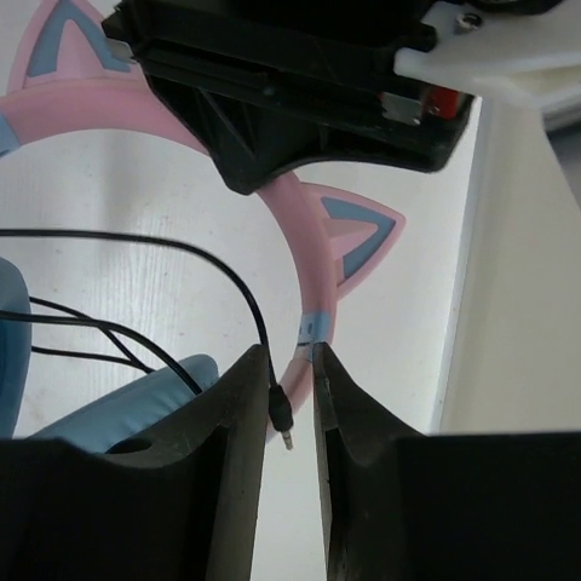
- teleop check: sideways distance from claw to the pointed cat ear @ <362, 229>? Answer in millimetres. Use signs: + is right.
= +30
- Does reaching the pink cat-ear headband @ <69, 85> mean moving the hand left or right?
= left
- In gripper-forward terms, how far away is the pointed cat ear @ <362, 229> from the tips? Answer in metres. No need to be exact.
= 0.08
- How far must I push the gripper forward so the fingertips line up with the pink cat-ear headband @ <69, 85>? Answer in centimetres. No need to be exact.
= 10
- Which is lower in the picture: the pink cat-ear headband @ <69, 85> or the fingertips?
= the fingertips
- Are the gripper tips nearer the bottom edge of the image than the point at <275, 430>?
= no
